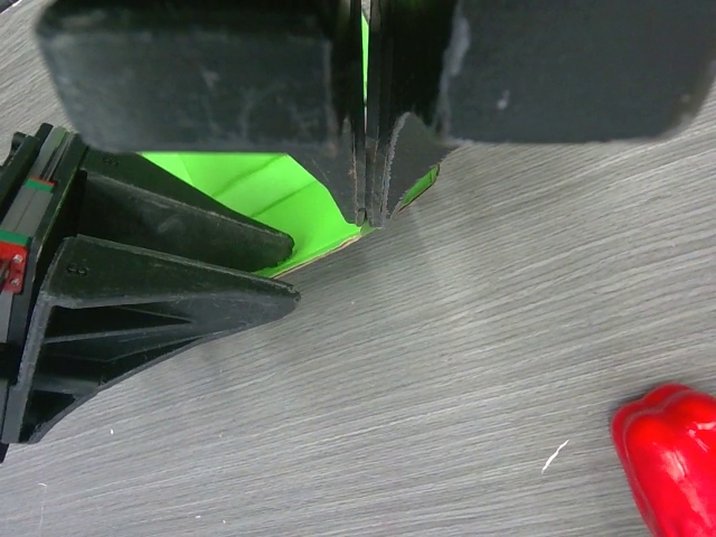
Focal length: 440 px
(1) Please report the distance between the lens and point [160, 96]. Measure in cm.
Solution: 3.2 centimeters
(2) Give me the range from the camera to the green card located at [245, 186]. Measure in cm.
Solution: 25.4 centimeters
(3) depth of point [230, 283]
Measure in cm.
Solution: 14.7 centimeters
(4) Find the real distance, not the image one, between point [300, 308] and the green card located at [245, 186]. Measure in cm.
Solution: 8.0 centimeters
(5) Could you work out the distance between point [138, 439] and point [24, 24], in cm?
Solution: 29.0 centimeters
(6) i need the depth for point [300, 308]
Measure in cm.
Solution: 27.0 centimeters
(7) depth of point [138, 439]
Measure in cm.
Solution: 32.3 centimeters
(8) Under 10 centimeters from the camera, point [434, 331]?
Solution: No
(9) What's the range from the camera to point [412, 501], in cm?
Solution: 28.0 centimeters
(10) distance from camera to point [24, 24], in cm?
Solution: 27.6 centimeters
